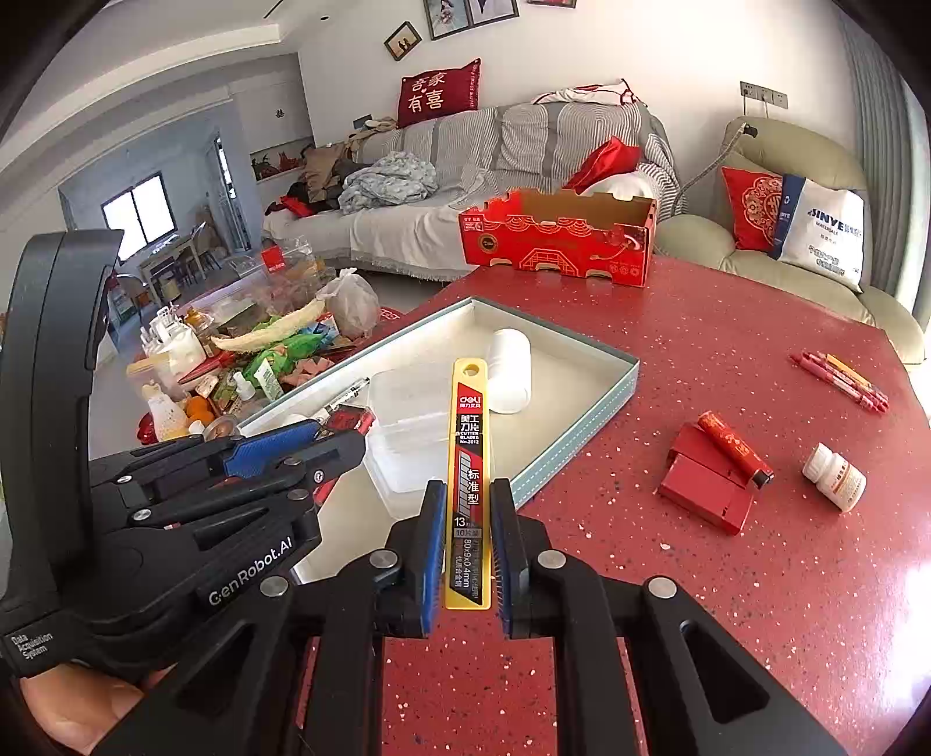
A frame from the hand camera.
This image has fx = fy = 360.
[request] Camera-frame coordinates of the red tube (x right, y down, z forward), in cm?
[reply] (19.1, 3.5, 20.6)
